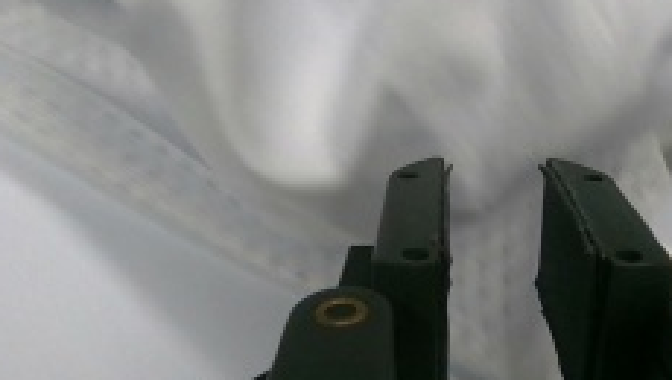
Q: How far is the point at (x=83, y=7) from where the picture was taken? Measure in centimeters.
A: 14.6 cm
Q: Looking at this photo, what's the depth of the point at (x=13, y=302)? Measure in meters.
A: 0.158 m
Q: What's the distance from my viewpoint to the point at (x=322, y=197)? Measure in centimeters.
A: 12.0 cm
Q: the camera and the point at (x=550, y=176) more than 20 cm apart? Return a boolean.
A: false
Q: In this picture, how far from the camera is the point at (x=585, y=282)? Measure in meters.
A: 0.076 m
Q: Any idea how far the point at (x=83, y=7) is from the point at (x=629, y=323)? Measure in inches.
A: 5.0 in
